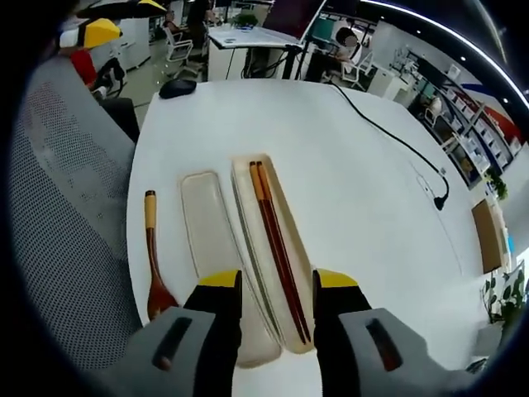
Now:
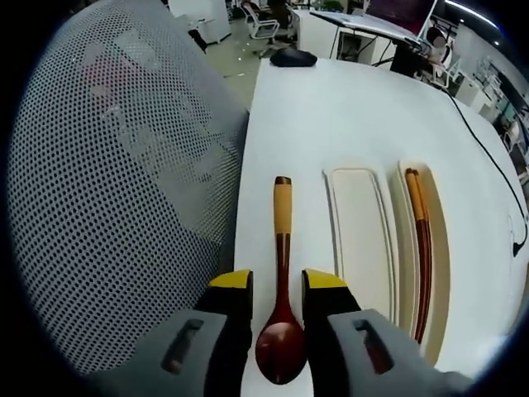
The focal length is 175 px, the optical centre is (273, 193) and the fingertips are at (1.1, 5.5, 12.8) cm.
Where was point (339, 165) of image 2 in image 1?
[188, 173]
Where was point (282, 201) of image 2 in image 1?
[149, 207]
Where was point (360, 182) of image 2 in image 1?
[204, 182]
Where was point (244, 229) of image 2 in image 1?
[129, 231]
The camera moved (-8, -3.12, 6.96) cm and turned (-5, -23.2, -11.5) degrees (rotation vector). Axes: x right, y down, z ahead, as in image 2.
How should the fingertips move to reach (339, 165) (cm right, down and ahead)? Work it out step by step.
Same point in image 1: (188, 173)
Lens distortion: too large to triangulate
Depth by eye ~ 17.4 cm
Right of the camera ~ 6.9 cm
Down from the camera ~ -2.9 cm
Offset = (right, down, depth) - fingertips = (6.9, -2.9, 17.4) - (1.1, 5.5, 12.8) = (5.8, -8.4, 4.6) cm
Would closing now pinch that exact spot? no
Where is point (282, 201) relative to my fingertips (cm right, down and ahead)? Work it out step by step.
Same point in image 1: (149, 207)
Lens distortion: too large to triangulate
Depth by eye ~ 15.4 cm
Right of the camera = (x - centre x) * depth / focal length = (282 - 273) * 15.4 / 175 = 0.8 cm
Down from the camera = (y - centre y) * depth / focal length = (201 - 193) * 15.4 / 175 = 0.7 cm
Offset = (right, down, depth) - fingertips = (0.8, 0.7, 15.4) - (1.1, 5.5, 12.8) = (-0.3, -4.8, 2.6) cm
Would closing now pinch that exact spot? no
